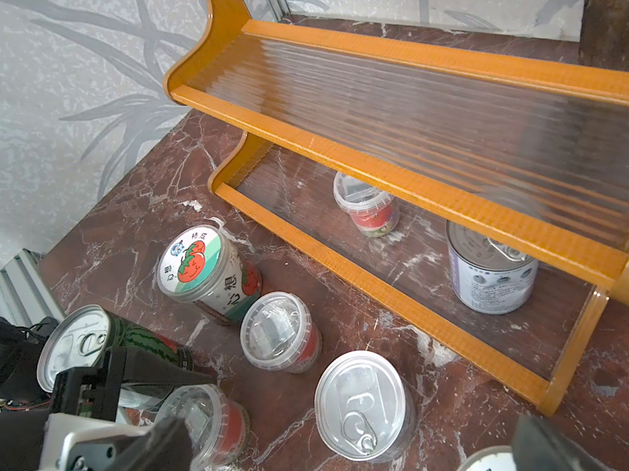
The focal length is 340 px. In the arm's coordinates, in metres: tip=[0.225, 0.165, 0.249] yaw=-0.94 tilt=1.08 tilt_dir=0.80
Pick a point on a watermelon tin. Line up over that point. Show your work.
Watermelon tin: at (84, 346)
Where the gripper would land: (438, 468)
Error right in the image ~ -0.298 m
Error up in the image ~ 0.084 m
Image right, in the arm's axes = (cos(yaw), sin(yaw)) = (cos(-0.94), sin(-0.94)) = (0.590, -0.808)
Image up, in the arm's axes = (-sin(yaw), cos(yaw)) = (0.808, 0.590)
Move = error right * image right + error up * image up = -0.298 * (0.590, -0.808) + 0.084 * (0.808, 0.590) = (-0.108, 0.290) m
New position = tip + move = (0.225, 0.165) + (-0.108, 0.290) = (0.117, 0.455) m
Length of the move = sqrt((-0.108)**2 + 0.290**2) = 0.309 m
Already lined up (within 0.02 m)? 0.309 >= 0.02, so no
